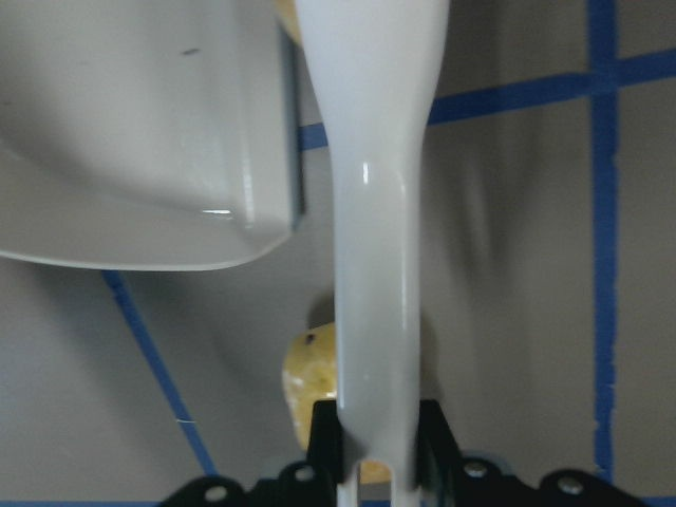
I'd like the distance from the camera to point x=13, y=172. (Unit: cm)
about 22.7cm

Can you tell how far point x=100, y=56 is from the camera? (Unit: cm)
about 20.0cm

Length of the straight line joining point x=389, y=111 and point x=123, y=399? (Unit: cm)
about 26.7cm

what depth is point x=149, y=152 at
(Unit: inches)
about 8.5in

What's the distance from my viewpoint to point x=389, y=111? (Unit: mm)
about 119mm

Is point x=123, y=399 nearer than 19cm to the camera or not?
no

